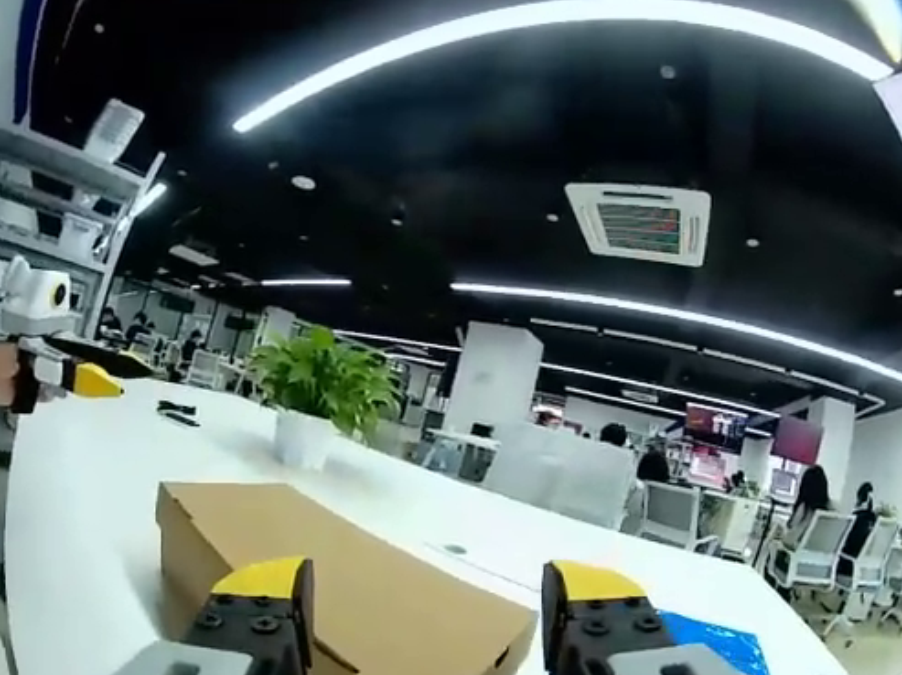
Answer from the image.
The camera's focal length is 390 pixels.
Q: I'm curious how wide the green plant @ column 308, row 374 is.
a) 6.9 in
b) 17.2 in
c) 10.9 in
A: a
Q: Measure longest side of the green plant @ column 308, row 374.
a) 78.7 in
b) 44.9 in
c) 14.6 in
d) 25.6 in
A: c
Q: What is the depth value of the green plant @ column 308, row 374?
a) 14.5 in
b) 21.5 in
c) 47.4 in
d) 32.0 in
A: d
